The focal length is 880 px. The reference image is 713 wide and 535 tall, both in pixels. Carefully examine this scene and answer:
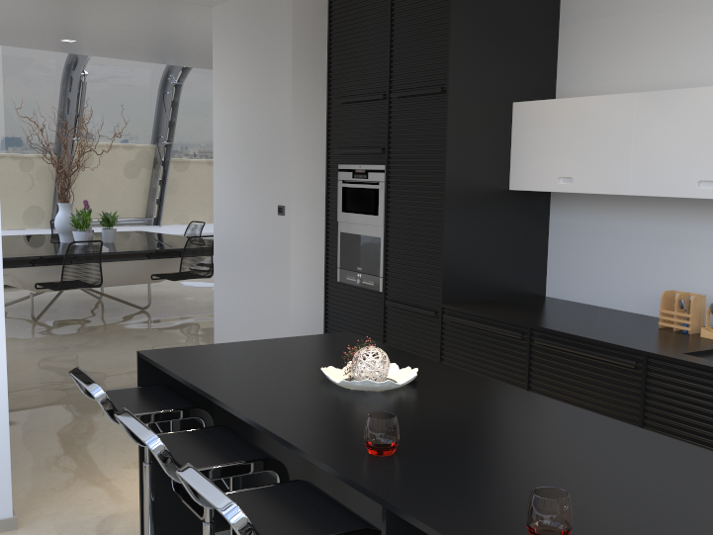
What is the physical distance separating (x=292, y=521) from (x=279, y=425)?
0.47 meters

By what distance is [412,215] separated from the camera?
534cm

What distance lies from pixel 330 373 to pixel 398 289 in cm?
234

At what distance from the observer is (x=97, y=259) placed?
28.8 feet

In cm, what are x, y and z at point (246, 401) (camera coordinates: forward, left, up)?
(288, 36, -44)

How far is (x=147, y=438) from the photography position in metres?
2.50

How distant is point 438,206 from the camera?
16.8 ft

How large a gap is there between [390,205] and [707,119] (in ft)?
6.80

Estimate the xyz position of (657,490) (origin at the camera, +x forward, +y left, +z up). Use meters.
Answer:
(2.11, -0.74, -0.54)

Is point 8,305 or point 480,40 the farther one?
point 8,305

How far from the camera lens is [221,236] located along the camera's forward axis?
23.9 feet

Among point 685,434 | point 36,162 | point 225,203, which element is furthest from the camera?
point 36,162

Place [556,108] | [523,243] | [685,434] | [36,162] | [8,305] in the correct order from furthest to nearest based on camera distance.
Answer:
[36,162] → [8,305] → [523,243] → [556,108] → [685,434]

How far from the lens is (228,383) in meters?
3.12

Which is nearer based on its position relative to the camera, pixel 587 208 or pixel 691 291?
pixel 691 291

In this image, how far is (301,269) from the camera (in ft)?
20.4

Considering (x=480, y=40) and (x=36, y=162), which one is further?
(x=36, y=162)

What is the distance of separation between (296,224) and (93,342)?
2950 millimetres

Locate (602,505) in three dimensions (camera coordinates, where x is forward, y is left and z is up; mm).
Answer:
(2006, -572, -554)

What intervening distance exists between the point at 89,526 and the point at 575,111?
324 cm

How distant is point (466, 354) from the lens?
493 cm

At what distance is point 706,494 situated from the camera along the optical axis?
2084 mm

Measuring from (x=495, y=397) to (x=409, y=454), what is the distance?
0.71 m
